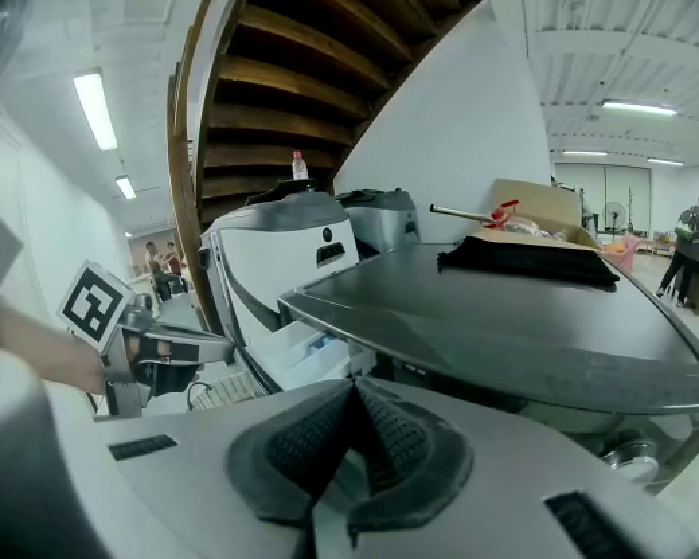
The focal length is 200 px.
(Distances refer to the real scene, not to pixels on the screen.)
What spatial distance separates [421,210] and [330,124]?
99.7 cm

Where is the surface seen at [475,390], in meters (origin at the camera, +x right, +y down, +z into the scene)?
(0.093, 0.084, 0.126)

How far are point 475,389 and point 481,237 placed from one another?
0.67 metres

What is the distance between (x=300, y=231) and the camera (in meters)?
0.64

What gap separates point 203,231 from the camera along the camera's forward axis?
1.44 m

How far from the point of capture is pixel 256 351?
10.98 inches

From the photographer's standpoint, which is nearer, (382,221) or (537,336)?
(537,336)

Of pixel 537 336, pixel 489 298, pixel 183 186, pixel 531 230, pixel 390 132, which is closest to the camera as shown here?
pixel 537 336

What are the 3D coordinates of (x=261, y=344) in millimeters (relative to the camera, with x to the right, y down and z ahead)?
(-137, 101, 295)

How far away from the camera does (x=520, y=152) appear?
91.0 centimetres

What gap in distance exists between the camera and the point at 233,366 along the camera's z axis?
4.667ft

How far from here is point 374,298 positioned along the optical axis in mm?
297

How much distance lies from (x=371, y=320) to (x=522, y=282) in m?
0.25

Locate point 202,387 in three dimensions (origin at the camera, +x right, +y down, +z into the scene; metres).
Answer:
(-0.636, 0.463, 0.712)

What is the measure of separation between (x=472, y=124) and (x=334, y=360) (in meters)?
1.60

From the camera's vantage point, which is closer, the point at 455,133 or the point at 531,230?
the point at 531,230

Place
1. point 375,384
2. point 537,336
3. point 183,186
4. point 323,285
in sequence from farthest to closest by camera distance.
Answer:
point 183,186
point 323,285
point 537,336
point 375,384

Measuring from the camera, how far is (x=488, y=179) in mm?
1101

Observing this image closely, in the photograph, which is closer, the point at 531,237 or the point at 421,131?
the point at 531,237

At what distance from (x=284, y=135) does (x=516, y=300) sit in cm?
156.7

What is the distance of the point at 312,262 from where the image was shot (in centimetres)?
67.9

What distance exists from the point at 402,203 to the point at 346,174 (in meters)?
0.87

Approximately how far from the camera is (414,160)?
1.35 m
